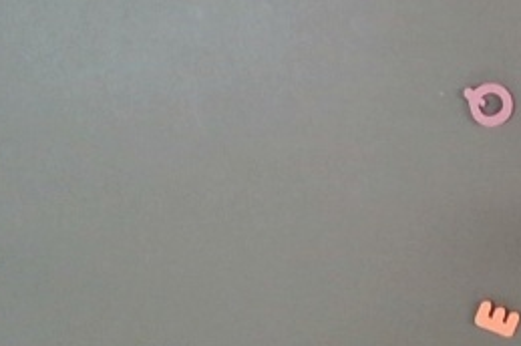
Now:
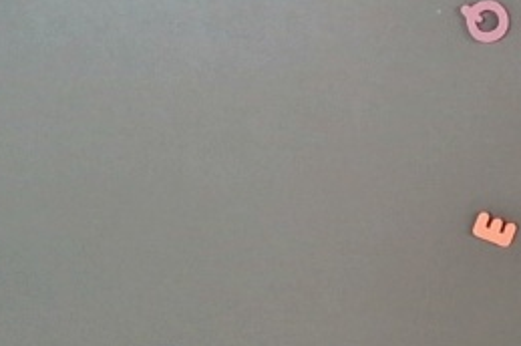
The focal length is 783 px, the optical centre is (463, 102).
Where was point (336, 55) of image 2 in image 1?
[335, 138]
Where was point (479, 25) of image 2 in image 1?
[482, 108]
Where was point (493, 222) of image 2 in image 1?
[496, 311]
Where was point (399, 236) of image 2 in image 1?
[398, 324]
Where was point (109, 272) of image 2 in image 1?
out of view
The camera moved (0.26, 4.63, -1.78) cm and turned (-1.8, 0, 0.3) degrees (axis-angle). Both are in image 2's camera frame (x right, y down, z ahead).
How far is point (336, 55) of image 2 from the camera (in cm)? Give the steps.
Same point in image 1: (335, 138)
Lens distortion: small
With the camera's turn undone = (335, 138) rotated by (1.8, 0, -0.3) degrees = (335, 114)
Parallax in y = 114 - 55 = 59 px
Pixels from centre = 114 - 102 = 12 px
Depth = (focal length × move down - pixels from centre × move ahead) / parallax = (783 × 4.63 - 12 × (-1.78)) / 59 = (3625.29 - (-21.36)) / 59 = 3646.65 / 59 = 61.8 cm
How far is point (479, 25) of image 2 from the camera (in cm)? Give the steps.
Same point in image 1: (482, 108)
Lens distortion: small
With the camera's turn undone = (482, 108) rotated by (1.8, 0, -0.3) degrees = (482, 83)
Parallax in y = 83 - 25 = 58 px
Pixels from centre = 83 - 102 = -19 px
Depth = (focal length × move down - pixels from centre × move ahead) / parallax = (783 × 4.63 - (-19) × (-1.78)) / 58 = (3625.29 - 33.82) / 58 = 3591.47 / 58 = 61.9 cm
